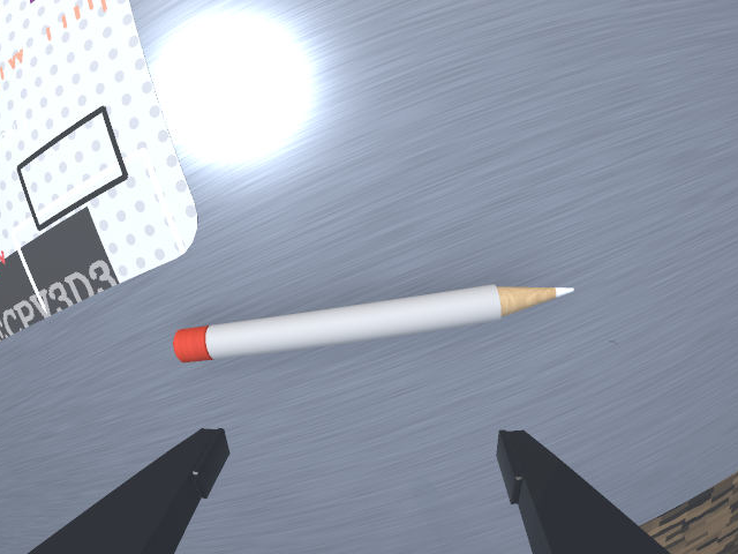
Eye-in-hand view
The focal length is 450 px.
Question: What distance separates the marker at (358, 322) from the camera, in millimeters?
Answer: 145 mm

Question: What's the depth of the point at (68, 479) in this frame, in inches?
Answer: 7.7 in

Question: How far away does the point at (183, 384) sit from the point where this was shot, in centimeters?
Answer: 17.0 cm

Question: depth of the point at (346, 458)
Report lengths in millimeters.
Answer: 178 mm

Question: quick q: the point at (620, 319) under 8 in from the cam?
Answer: yes

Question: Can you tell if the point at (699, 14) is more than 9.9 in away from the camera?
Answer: no

